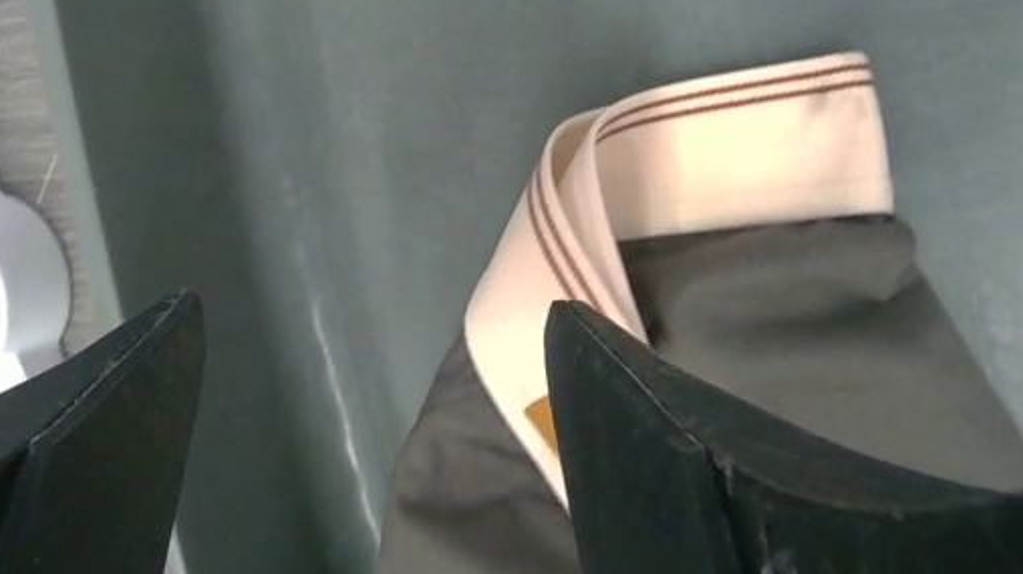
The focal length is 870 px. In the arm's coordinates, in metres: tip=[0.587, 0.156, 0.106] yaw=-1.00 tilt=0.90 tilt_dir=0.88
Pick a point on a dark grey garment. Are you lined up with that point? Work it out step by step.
Dark grey garment: pixel (790, 309)
Spot straight below the gripper: (467, 280)
Gap right in the image ≈ 0.072 m
Gap up in the image ≈ -0.005 m
Image right, in the arm's axes = (cos(yaw), sin(yaw)) = (cos(-1.00), sin(-1.00)) = (0.540, -0.841)
Image up, in the arm's axes = (-sin(yaw), cos(yaw)) = (0.841, 0.540)
Move = gap right × image right + gap up × image up = 0.072 × (0.540, -0.841) + (-0.005) × (0.841, 0.540) = (0.035, -0.063) m
New position = tip + move = (0.587, 0.156) + (0.035, -0.063) = (0.622, 0.093) m
Length of the move = √(0.035² + (-0.063)²) = 0.072 m
Lined up (within 0.02 m)? 0.072 ≥ 0.02, so no
